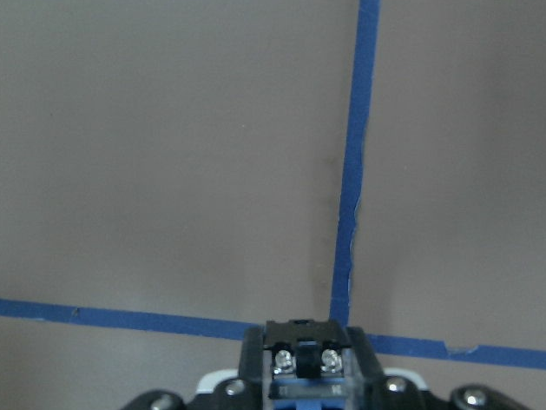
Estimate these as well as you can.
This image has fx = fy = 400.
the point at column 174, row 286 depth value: 210 mm
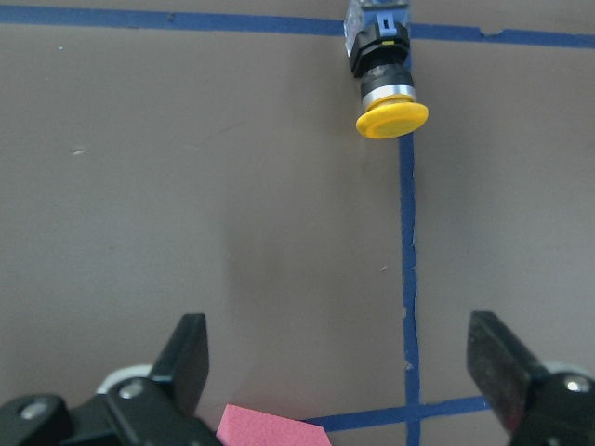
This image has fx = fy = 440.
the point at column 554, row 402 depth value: 94 mm
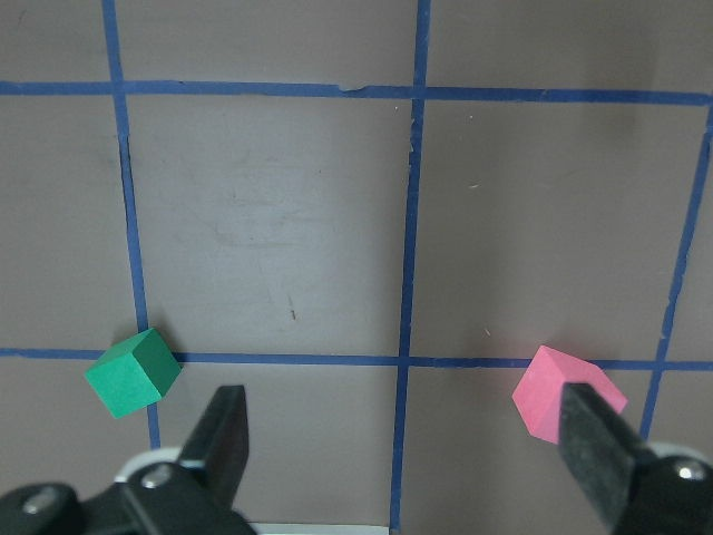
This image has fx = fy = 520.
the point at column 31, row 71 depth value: 407 mm
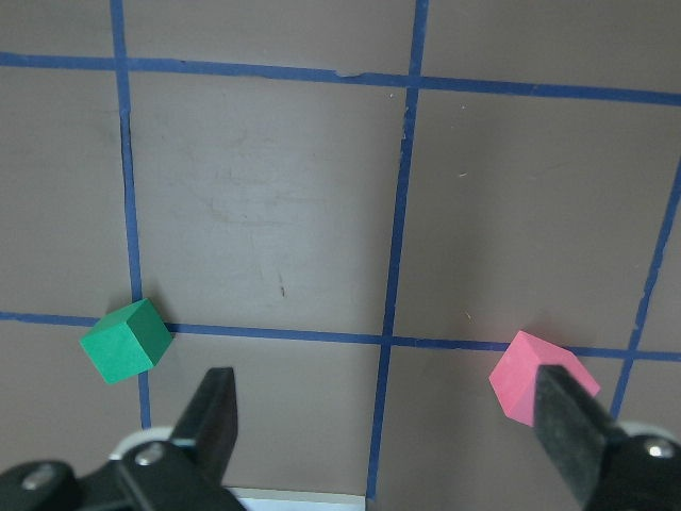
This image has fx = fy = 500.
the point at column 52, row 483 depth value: 91 mm
